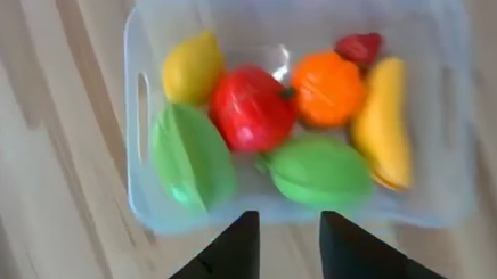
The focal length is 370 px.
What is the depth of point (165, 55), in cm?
27.5
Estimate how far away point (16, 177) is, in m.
0.279
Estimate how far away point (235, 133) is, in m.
0.243
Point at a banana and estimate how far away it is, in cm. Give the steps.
Pixel: (388, 123)
Edges: (375, 66), (384, 185)
Size in pixels = √((384 − 375)² + (185 − 66)²) = 119 px
True size ≈ 8.2 cm
Depth = focal length × true size / size in pixels = 370 × 8.2 / 119 = 25.5 cm
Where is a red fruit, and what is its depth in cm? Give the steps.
Pixel: (251, 111)
Edges: (229, 71), (275, 146)
Size in pixels = √((275 − 229)² + (146 − 71)²) = 88 px
True size ≈ 5.8 cm
Depth = focal length × true size / size in pixels = 370 × 5.8 / 88 = 24.4 cm
